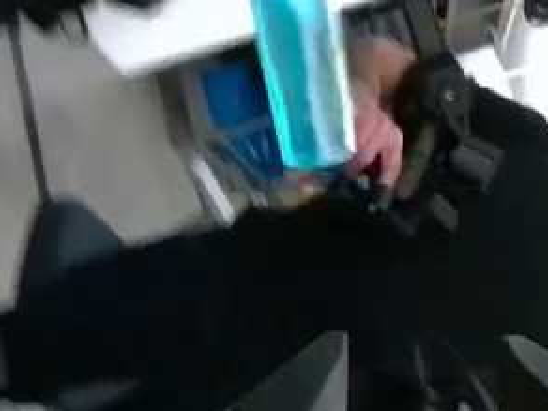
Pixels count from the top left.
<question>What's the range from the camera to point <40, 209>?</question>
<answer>Estimated at 138.5 centimetres.</answer>
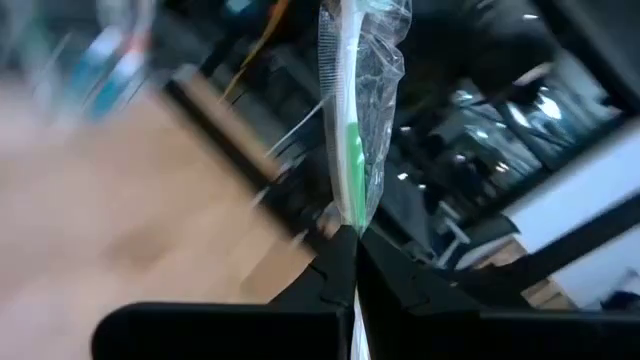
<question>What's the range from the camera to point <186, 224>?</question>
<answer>Estimated at 44.7 centimetres.</answer>
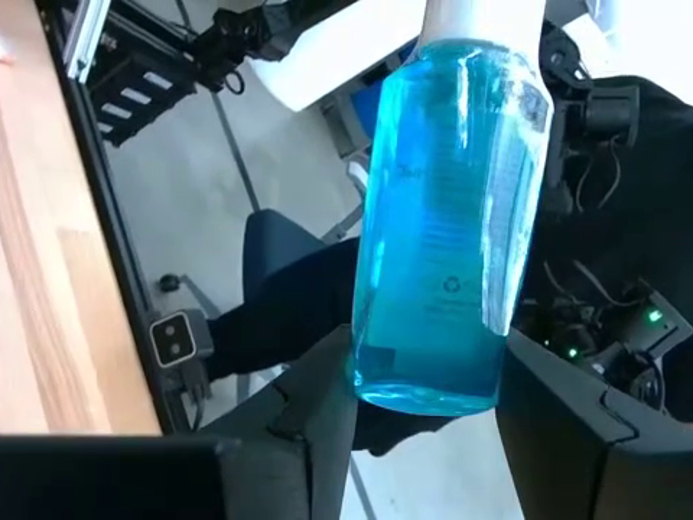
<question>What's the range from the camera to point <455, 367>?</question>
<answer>Estimated at 9.1 centimetres.</answer>
